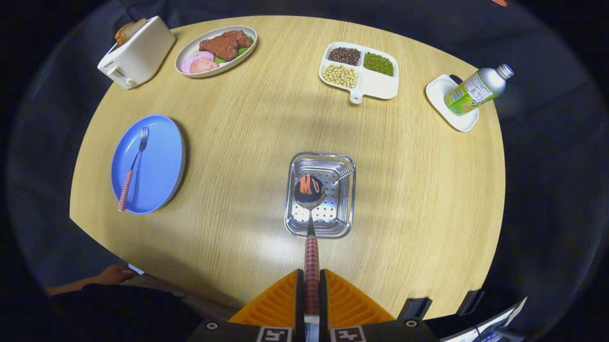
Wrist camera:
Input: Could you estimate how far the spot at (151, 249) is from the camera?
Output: 0.304 m
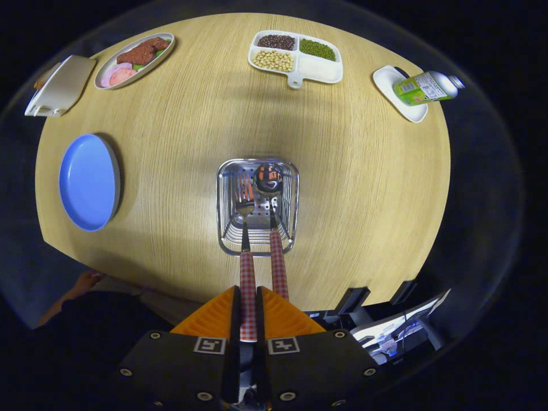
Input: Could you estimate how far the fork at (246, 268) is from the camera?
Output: 0.145 m
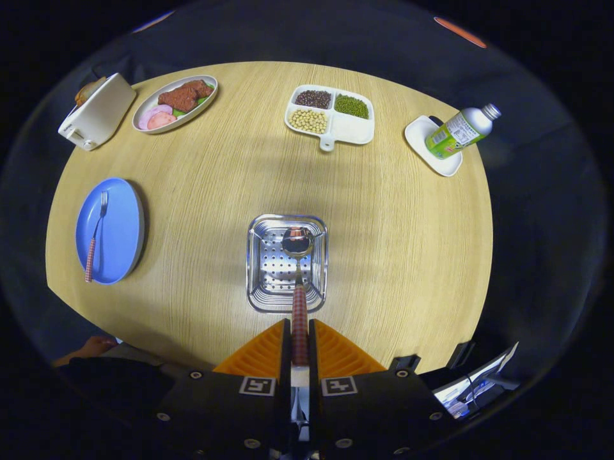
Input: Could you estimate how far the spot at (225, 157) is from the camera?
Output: 0.298 m
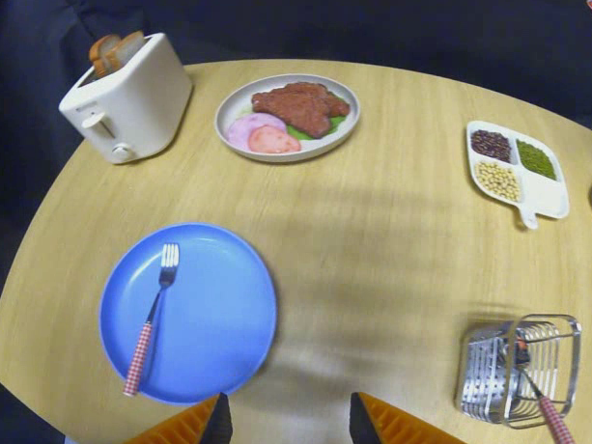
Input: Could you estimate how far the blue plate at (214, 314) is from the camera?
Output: 0.305 m
